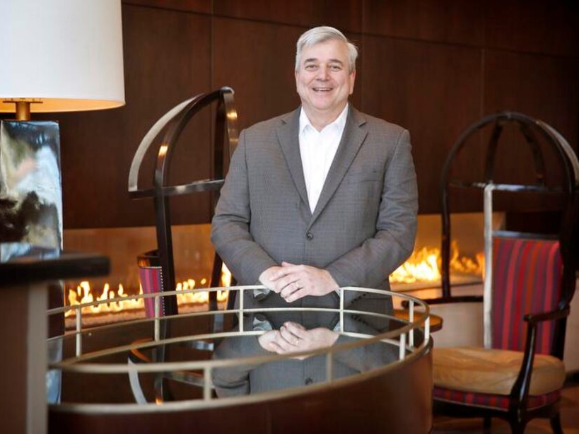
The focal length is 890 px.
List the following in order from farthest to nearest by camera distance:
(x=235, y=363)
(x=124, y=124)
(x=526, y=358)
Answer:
(x=124, y=124), (x=526, y=358), (x=235, y=363)

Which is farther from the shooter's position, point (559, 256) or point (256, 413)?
point (559, 256)

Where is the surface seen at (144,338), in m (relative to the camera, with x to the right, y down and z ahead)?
(-0.26, 0.22, 1.59)

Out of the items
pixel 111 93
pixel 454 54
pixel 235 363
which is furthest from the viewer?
pixel 454 54

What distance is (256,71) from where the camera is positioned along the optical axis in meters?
4.97

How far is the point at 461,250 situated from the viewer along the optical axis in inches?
257

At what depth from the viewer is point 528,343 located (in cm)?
367

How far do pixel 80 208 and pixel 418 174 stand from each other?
242 cm

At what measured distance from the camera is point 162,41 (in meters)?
4.53

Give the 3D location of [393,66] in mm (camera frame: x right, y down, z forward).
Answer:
(664, -965, 5675)

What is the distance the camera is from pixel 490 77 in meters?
6.26

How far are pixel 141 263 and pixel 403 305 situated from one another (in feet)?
4.21

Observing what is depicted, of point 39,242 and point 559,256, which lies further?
point 559,256

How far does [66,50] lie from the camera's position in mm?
2802

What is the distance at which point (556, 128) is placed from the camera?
22.3 feet

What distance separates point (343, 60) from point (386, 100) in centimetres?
334

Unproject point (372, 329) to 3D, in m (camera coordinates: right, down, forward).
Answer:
(0.15, 0.21, 1.63)

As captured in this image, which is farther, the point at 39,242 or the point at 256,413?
the point at 39,242

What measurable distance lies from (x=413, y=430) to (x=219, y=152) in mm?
2091

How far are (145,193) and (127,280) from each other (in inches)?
71.6

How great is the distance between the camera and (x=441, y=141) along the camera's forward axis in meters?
5.98

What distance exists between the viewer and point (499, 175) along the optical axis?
6451 millimetres

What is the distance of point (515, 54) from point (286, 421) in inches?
223
